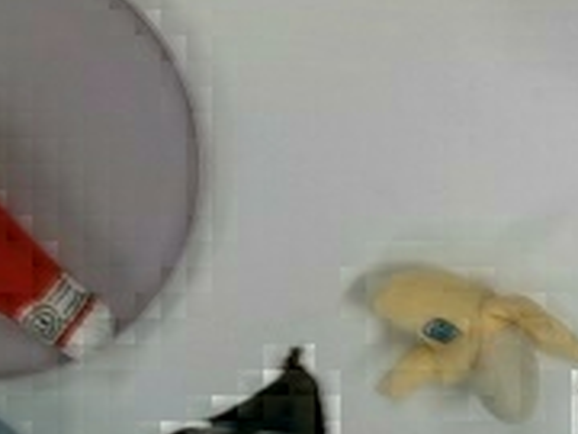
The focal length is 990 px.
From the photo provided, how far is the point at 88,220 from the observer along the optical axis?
58.0cm

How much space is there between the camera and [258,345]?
58.4cm

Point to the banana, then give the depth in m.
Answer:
[467, 339], 0.579 m

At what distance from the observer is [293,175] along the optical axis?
58.7 centimetres

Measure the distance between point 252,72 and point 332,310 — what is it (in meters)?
0.149

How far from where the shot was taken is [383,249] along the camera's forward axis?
0.588 meters

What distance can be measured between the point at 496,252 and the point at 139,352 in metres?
0.219

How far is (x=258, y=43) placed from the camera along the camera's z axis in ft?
1.926

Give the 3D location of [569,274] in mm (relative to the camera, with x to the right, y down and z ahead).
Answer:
(166, 34, 588)

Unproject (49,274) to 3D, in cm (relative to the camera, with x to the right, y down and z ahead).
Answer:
(-13.3, 3.2, 54.6)

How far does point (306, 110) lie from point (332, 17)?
0.057m

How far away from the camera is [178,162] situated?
1.911ft

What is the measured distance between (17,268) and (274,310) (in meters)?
0.150

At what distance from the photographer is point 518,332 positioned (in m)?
0.582

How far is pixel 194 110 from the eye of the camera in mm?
585
